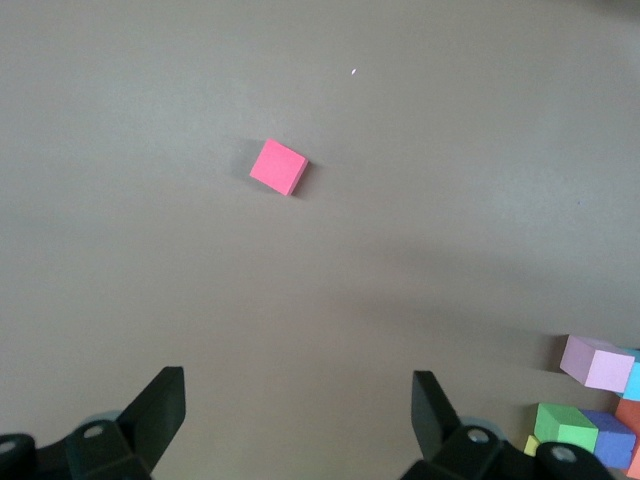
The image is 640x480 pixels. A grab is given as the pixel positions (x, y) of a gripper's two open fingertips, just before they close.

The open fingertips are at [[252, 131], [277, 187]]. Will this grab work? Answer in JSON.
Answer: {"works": false, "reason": "finger_hits_object"}

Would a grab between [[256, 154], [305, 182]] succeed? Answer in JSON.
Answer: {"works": true}

